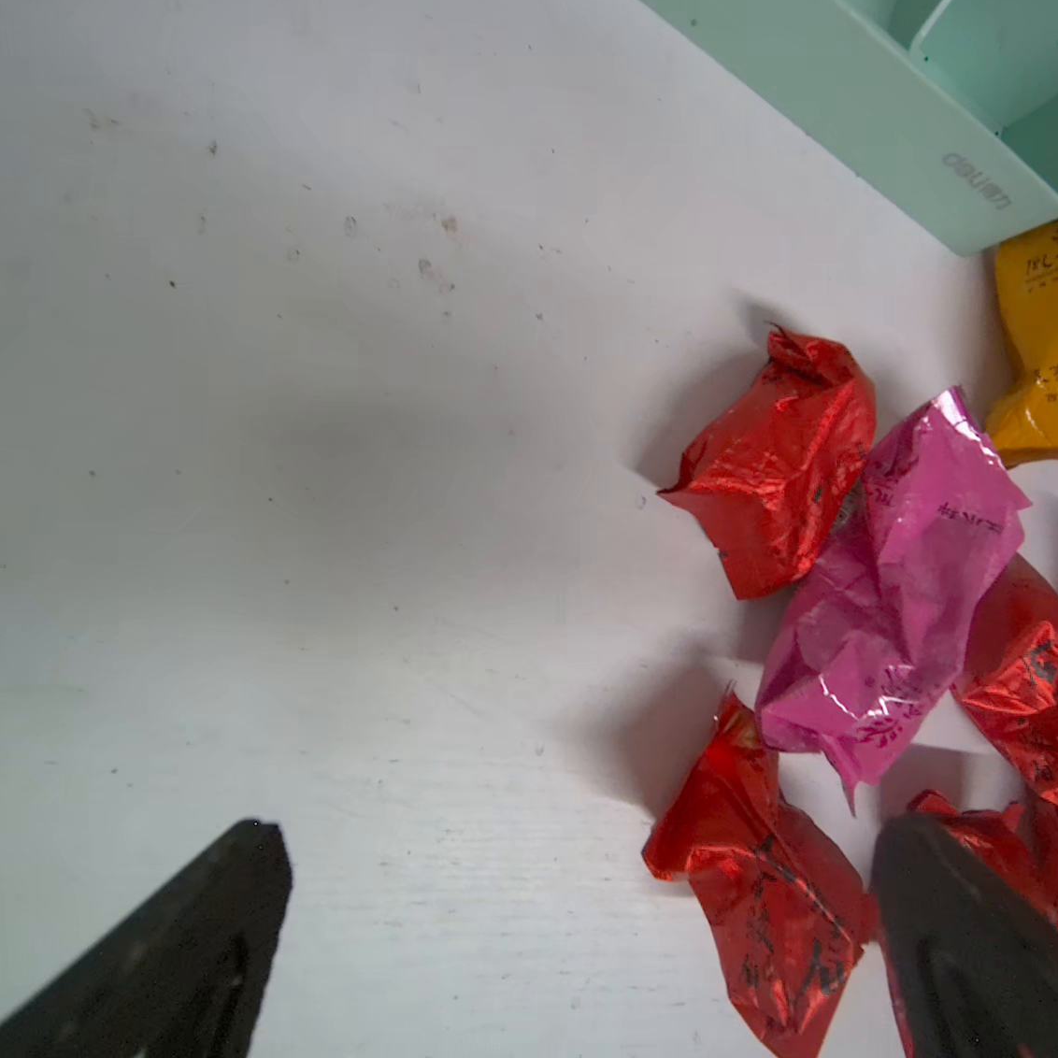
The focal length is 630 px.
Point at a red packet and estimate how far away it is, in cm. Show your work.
Pixel: (780, 892)
Edges: (708, 918), (828, 839)
Size in the image = sqrt((828 - 708)^2 + (918 - 839)^2) = 144 px
Real size: about 4.3 cm
Distance from the camera = focal length * real size / size in the image = 630 * 4.3 / 144 = 18.8 cm
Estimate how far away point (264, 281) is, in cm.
16.6
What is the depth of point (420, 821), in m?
0.174
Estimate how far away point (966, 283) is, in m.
0.258
